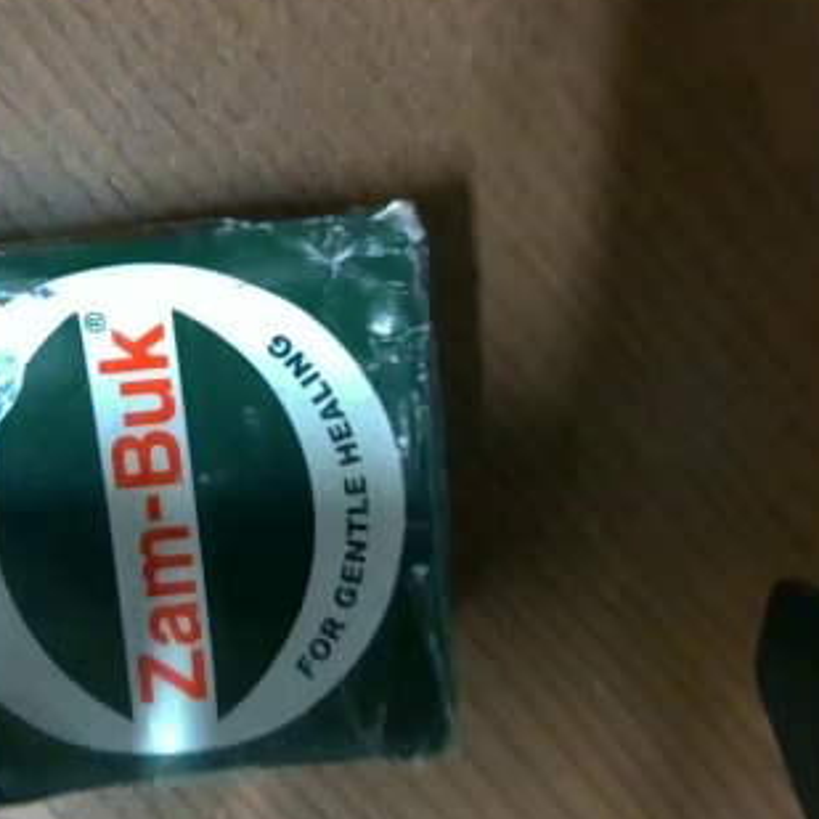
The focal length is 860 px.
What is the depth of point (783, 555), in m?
0.12
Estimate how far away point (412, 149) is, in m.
0.11
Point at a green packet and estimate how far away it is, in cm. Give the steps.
Location: (147, 398)
Edge pixels: (127, 236), (187, 773)
Apparent size = √((187 − 127)² + (773 − 236)²) = 540 px
Actual size ≈ 5.9 cm
Distance = focal length × actual size / apparent size = 860 × 5.9 / 540 = 9.4 cm
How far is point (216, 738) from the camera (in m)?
0.09
